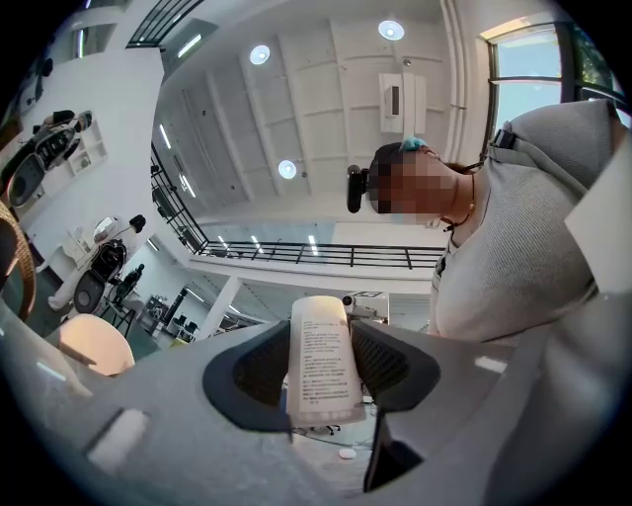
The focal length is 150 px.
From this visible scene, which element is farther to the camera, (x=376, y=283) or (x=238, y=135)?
(x=238, y=135)

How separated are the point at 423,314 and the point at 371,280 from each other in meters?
2.098

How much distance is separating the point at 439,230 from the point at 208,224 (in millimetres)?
8590

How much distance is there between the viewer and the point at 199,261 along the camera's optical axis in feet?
12.567

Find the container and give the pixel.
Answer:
(321, 346)

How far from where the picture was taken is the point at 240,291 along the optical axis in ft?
14.604

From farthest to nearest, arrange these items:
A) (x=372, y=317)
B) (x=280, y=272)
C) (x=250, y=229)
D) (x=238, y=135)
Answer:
(x=250, y=229), (x=238, y=135), (x=280, y=272), (x=372, y=317)

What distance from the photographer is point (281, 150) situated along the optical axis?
14.717ft

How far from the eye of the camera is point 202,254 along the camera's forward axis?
4.455m

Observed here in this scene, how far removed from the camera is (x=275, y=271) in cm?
321.9

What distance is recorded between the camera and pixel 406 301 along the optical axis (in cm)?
294.6

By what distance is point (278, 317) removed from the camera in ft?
17.979

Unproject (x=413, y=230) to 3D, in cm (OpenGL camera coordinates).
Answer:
(263.5, 49.7, -375.6)

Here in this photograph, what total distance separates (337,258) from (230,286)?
8.352ft

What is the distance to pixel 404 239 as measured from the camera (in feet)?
11.763

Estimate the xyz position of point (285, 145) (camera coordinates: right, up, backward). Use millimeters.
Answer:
(-1091, 3423, -4347)

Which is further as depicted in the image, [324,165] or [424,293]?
[324,165]

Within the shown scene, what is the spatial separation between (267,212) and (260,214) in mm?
276
